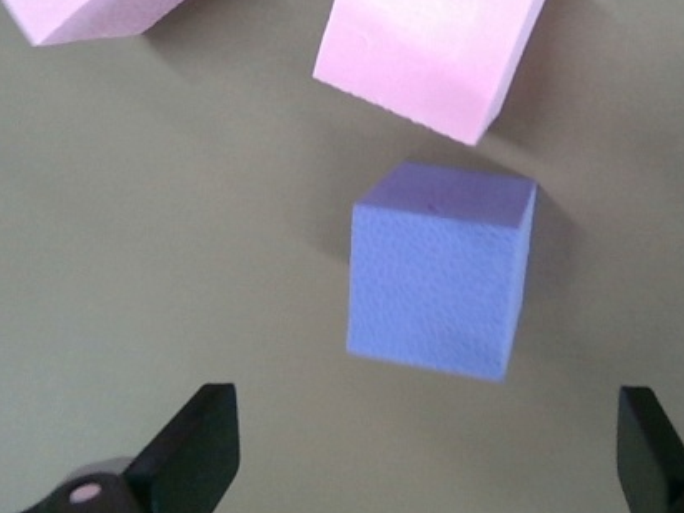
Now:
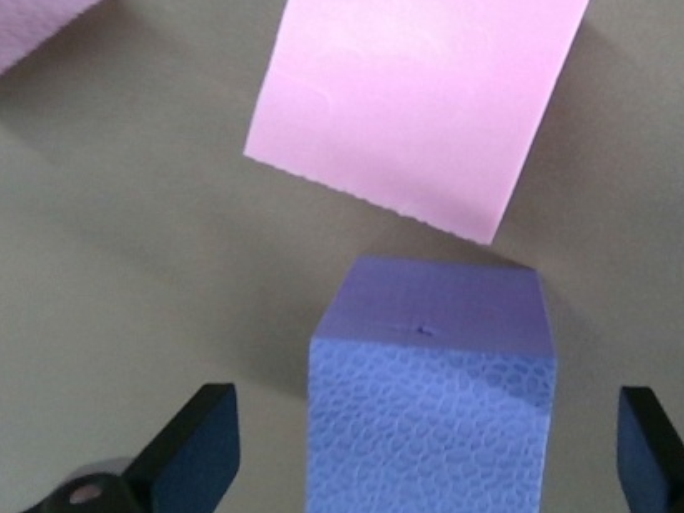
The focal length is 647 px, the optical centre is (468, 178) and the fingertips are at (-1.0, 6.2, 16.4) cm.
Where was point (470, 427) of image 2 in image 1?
[459, 275]
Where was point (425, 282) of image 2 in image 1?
[445, 179]
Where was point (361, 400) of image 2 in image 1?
[386, 250]
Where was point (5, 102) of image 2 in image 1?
[162, 39]
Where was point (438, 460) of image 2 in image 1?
[436, 297]
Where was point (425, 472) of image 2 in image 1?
[427, 304]
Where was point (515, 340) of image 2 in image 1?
[494, 216]
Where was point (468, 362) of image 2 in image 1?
[458, 228]
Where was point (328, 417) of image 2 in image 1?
[363, 260]
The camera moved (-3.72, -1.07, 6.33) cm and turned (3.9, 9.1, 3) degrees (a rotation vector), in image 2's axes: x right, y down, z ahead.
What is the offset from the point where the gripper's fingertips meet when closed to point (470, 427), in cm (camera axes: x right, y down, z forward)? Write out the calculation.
In image 1: (459, 275)
Lens distortion: small
Corrected for the turn = (459, 275) rotated by (-3.9, -9.1, -3) degrees = (361, 325)
Disparity in x = 361 - 470 = -109 px
Pixels from centre = 361 - 468 = -107 px
Depth = (focal length · move right - pixels from centre · move ahead) / disparity = (647 · (-3.72) - (-107) · 6.33) / (-109) = (-2406.84 - (-677.31)) / (-109) = -1729.53 / (-109) = 15.9 cm
Right of the camera = (x - centre x) · depth / focal length = (470 - 468) · 15.9 / 647 = 0.0 cm
Down from the camera = (y - centre y) · depth / focal length = (427 - 178) · 15.9 / 647 = 6.1 cm
From the fingertips = (right, down, depth) - fingertips = (0.0, 6.1, 15.9) - (-1.0, 6.2, 16.4) = (1.0, -0.1, -0.5) cm
Between the fingers? yes
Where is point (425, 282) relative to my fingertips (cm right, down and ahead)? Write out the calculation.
In image 1: (445, 179)
Lens distortion: small
Corrected for the turn = (445, 179) rotated by (-3.9, -9.1, -3) degrees = (342, 228)
Disparity in x = 342 - 425 = -83 px
Pixels from centre = 342 - 468 = -126 px
Depth = (focal length · move right - pixels from centre · move ahead) / disparity = (647 · (-3.72) - (-126) · 6.33) / (-83) = (-2406.84 - (-797.58)) / (-83) = -1609.26 / (-83) = 19.4 cm
Right of the camera = (x - centre x) · depth / focal length = (425 - 468) · 19.4 / 647 = -1.3 cm
Down from the camera = (y - centre y) · depth / focal length = (282 - 178) · 19.4 / 647 = 3.1 cm
From the fingertips = (right, down, depth) - fingertips = (-1.3, 3.1, 19.4) - (-1.0, 6.2, 16.4) = (-0.3, -3.1, 3.0) cm
Between the fingers? no
